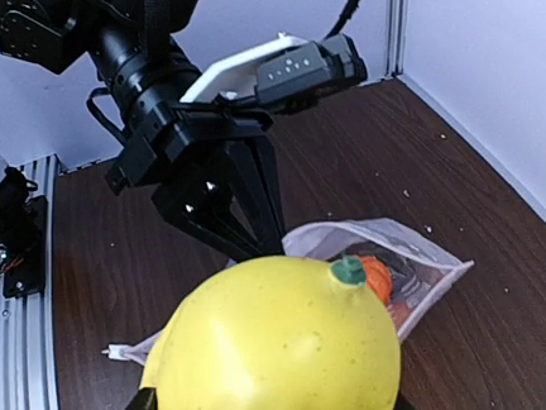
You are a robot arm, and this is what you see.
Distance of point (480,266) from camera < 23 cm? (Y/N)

N

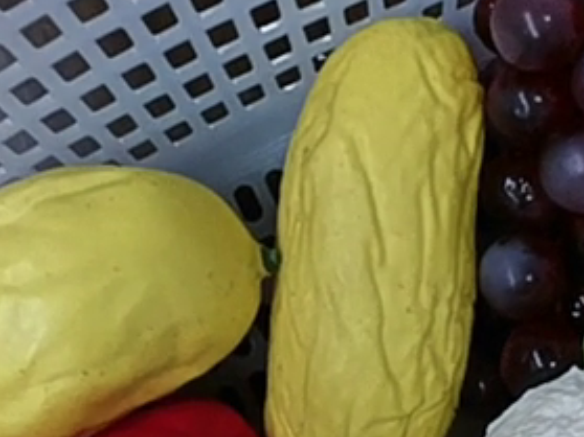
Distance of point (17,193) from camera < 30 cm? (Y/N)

Y

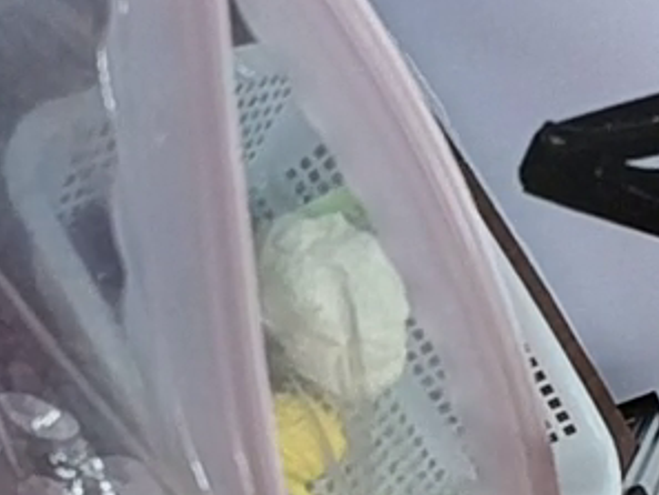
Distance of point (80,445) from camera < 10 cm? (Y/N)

N

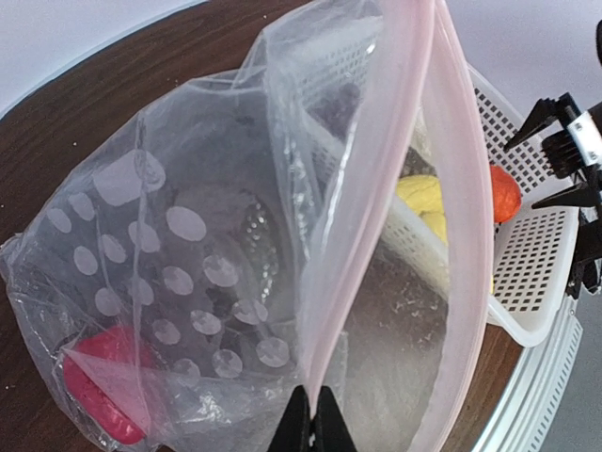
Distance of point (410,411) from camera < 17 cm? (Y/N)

N

